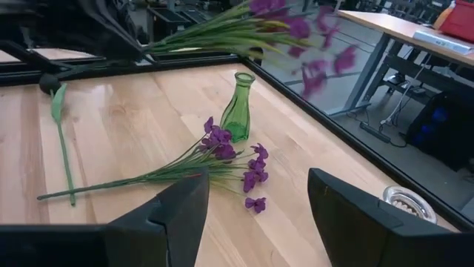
If a person described the green vase seen at column 235, row 115 as being to the left of the stem seen at column 60, row 128 here, did they make an error? yes
If someone looked at this image through the back of the sheet, on which side of the green vase seen at column 235, row 115 would they see the stem seen at column 60, row 128, right or left? right
